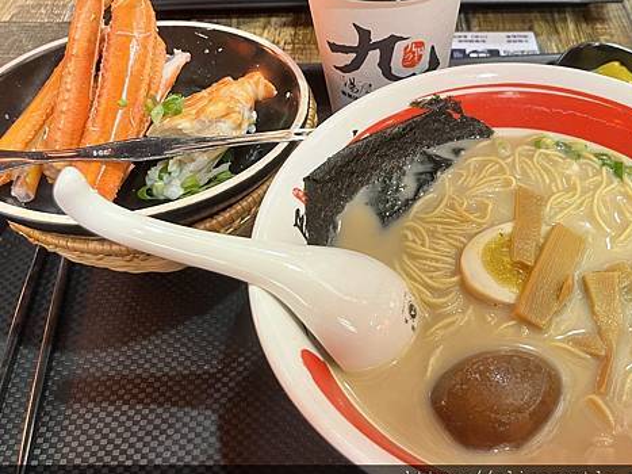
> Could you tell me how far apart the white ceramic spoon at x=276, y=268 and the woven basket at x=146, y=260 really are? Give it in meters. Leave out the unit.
0.097
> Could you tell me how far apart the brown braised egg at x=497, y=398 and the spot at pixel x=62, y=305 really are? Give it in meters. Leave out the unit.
0.226
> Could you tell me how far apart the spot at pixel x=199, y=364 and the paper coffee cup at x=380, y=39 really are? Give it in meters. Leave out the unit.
0.186
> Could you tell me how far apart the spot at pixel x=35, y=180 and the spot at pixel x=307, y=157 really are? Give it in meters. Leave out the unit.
0.142
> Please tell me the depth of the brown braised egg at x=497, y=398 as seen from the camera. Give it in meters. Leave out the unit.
0.438
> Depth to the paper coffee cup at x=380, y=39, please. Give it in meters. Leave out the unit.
0.550
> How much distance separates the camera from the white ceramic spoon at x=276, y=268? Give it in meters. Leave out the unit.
0.429
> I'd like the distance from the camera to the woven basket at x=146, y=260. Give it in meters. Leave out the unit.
0.497
